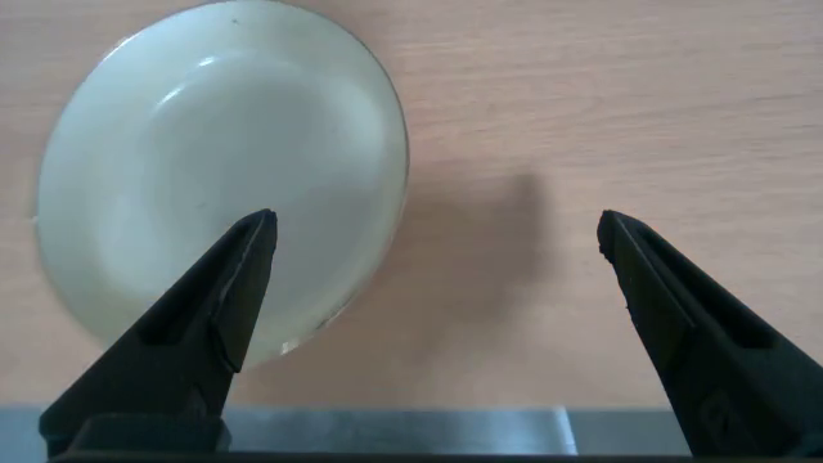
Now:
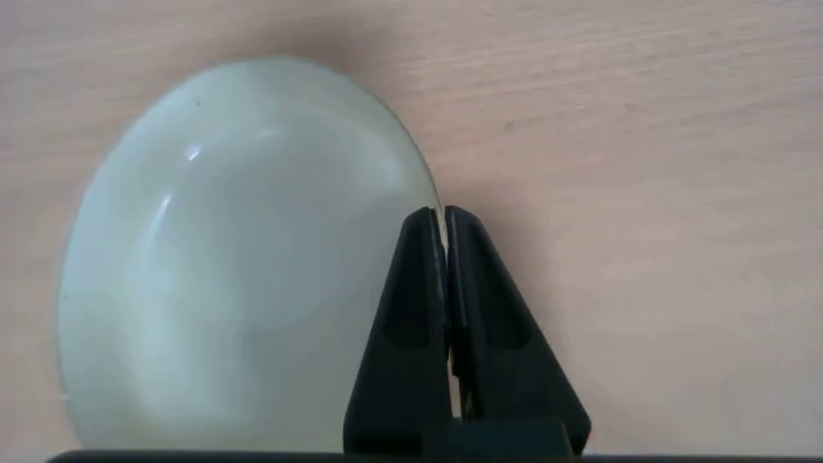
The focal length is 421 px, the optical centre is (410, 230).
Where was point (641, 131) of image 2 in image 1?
[605, 121]
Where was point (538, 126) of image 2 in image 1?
[515, 110]
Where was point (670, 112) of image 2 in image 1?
[632, 106]
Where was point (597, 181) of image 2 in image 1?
[563, 162]
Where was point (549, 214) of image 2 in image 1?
[519, 187]
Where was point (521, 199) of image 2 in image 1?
[495, 173]
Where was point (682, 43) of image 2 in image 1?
[648, 46]
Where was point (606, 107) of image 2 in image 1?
[577, 98]
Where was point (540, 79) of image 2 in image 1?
[521, 68]
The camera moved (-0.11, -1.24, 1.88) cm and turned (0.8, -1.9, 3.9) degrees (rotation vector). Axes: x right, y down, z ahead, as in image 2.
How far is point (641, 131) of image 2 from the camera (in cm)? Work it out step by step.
Match in image 1: (605, 121)
Lens distortion: small
With the camera's turn undone = (605, 121) rotated by (-0.8, 1.9, -3.9) degrees = (614, 112)
Shift in x = 614 - 641 = -27 px
Pixels from centre = 614 - 410 = 204 px
Depth = (focal length * move right - pixels from centre * move ahead) / shift = (421 * (-0.11) - 204 * 1.88) / (-27) = (-46.31 - 383.52) / (-27) = -429.83 / (-27) = 15.9 cm
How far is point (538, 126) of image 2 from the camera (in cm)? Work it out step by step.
Match in image 1: (515, 110)
Lens distortion: small
With the camera's turn undone = (515, 110) rotated by (-0.8, 1.9, -3.9) degrees = (521, 108)
Shift in y = 108 - 126 = -18 px
Pixels from centre = 108 - 230 = -122 px
Depth = (focal length * move down - pixels from centre * move ahead) / shift = (421 * (-1.24) - (-122) * 1.88) / (-18) = (-522.04 - (-229.36)) / (-18) = -292.68 / (-18) = 16.3 cm
